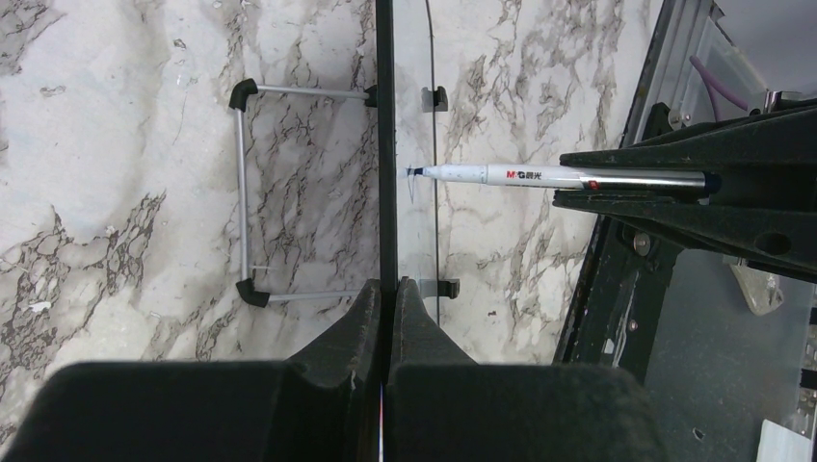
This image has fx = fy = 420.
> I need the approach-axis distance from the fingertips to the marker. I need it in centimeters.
5.3 cm
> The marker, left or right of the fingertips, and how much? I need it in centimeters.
right 7.0 cm
